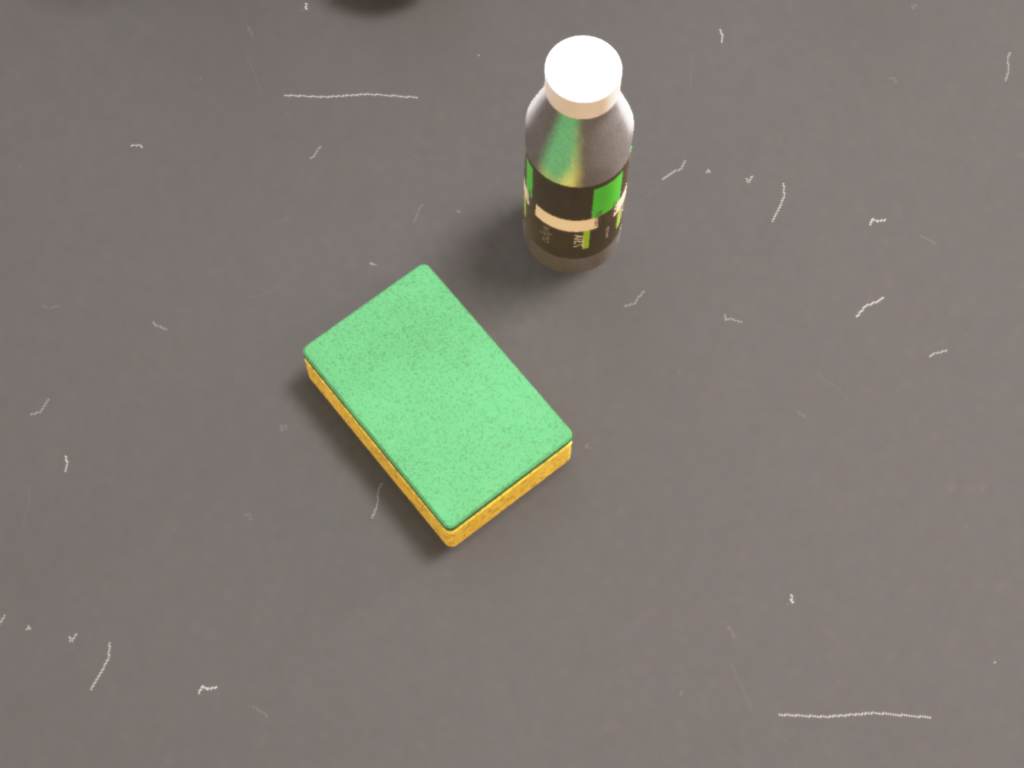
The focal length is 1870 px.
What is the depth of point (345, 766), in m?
0.769
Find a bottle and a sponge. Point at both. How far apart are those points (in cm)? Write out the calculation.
Bottle: pixel (577, 157), depth ≈ 75.8 cm
Sponge: pixel (438, 404), depth ≈ 79.8 cm
Offset in the image plane ≈ 11.6 cm
Depth offset = 79.8 − 75.8 = 4.0 cm
Straight-line distance = √(offset in the image plane² + depth offset²) = √(11.6² + 4.0²) = 12.3 cm
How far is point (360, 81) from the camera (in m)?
0.891
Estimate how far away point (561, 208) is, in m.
0.796
